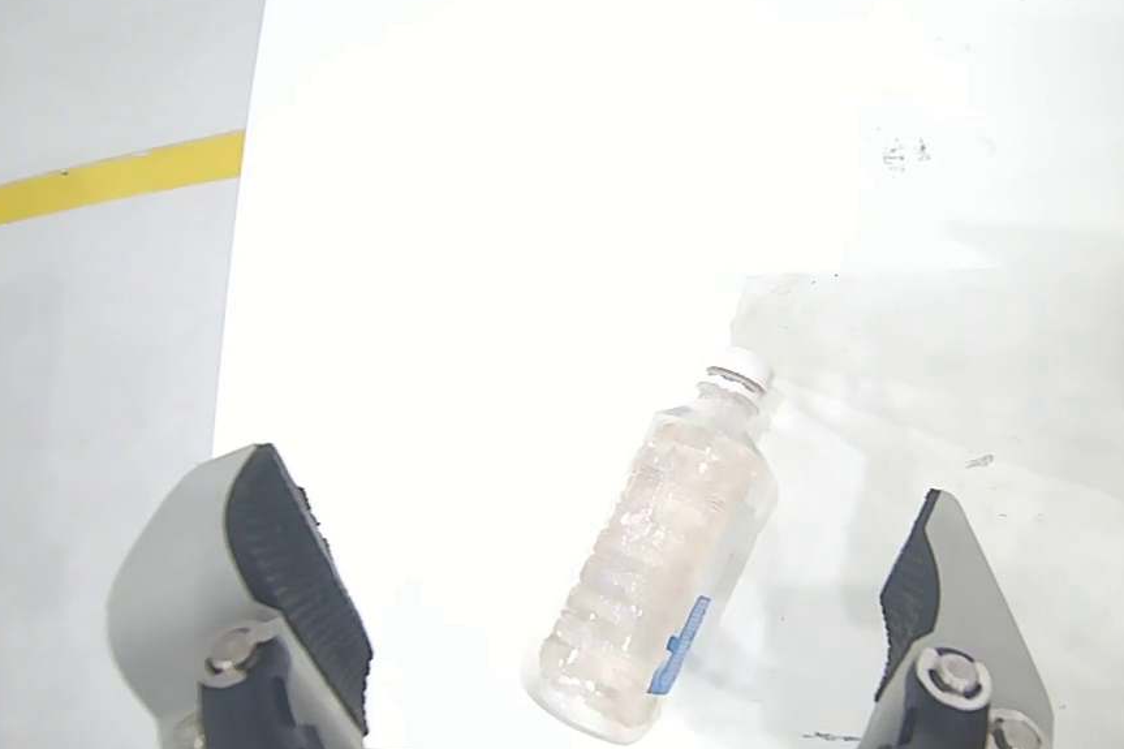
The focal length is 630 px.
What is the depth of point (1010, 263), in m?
0.308
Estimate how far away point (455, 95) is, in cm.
37.8
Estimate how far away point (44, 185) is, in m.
1.264
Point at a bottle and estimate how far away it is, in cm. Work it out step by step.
Position in the image: (663, 567)
Opposite edges: (581, 728), (763, 360)
Apparent size = √((763 - 581)² + (728 - 360)²) = 411 px
Physical size ≈ 18.9 cm
Depth = focal length × physical size / apparent size = 630 × 18.9 / 411 = 29.0 cm
